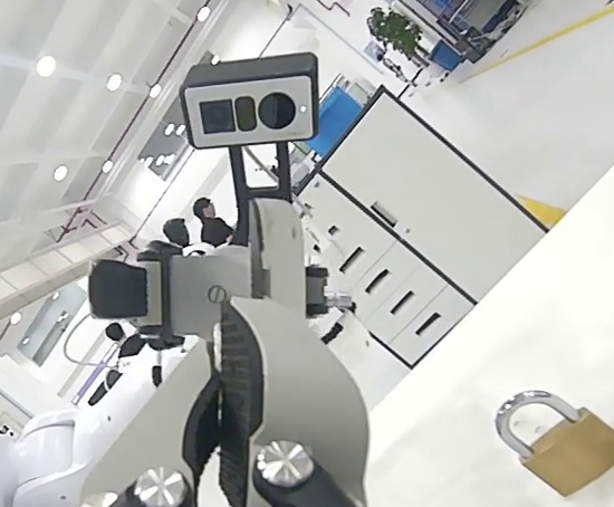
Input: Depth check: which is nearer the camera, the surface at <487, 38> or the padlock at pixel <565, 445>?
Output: The padlock at pixel <565, 445>
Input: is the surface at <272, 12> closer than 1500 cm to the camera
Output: Yes
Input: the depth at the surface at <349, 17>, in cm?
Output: 664.7 cm
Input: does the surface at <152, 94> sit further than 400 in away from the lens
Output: No
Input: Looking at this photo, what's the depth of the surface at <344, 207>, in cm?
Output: 231.1 cm
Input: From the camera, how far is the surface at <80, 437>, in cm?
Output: 45.1 cm
